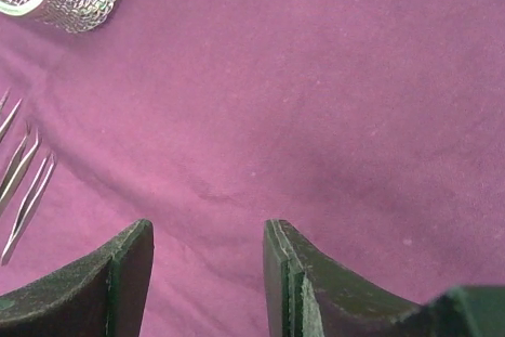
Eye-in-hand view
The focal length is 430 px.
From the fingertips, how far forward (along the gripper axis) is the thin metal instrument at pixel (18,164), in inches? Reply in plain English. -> The remaining forward travel before the fingers are even with the thin metal instrument at pixel (18,164) is 5.7 in.
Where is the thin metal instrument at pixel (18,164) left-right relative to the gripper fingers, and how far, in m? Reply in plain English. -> The arm's lateral step to align the jaws with the thin metal instrument at pixel (18,164) is 0.159 m left.
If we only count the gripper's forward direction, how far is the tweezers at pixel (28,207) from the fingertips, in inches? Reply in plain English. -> The forward distance from the fingertips along the tool axis to the tweezers at pixel (28,207) is 4.5 in.
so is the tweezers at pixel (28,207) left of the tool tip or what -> yes
